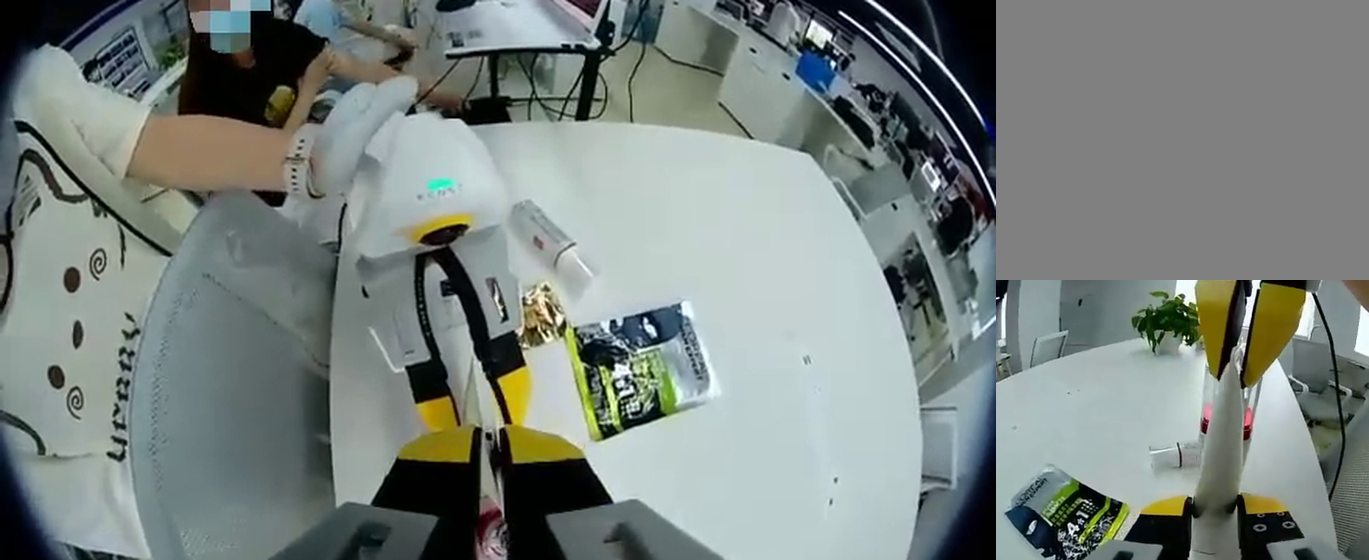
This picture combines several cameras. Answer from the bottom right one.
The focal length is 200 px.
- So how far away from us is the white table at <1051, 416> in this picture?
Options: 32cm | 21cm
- 32cm
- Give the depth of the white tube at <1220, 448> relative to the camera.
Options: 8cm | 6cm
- 8cm
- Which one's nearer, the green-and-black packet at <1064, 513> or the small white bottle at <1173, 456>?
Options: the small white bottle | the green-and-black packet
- the green-and-black packet
